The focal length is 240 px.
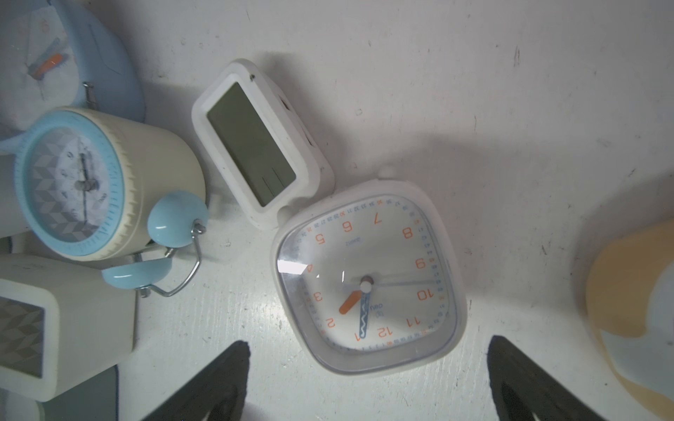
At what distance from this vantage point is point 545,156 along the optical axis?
14.0 centimetres

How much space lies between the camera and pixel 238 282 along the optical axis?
17.6 centimetres

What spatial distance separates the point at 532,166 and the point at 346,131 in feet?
0.376

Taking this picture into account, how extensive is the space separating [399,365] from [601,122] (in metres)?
0.170

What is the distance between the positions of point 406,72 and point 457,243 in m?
0.107

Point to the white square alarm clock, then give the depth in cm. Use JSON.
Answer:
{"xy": [367, 281], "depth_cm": 12.4}

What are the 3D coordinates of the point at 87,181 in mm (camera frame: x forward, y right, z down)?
(133, -146, -18)

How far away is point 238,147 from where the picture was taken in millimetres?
143

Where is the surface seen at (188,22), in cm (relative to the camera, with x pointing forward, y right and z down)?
(17.6, -11.7, -13.5)

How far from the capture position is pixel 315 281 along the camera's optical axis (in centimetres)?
12.8

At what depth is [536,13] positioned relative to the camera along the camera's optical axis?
139 mm

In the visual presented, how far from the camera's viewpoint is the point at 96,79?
155 mm

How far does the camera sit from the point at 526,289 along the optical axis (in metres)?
0.144

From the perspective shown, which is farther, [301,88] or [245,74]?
[301,88]

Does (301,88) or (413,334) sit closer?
(413,334)

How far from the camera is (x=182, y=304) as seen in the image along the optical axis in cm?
18.5

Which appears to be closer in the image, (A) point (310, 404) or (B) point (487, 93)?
(B) point (487, 93)

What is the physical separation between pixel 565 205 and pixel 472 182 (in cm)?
5.3
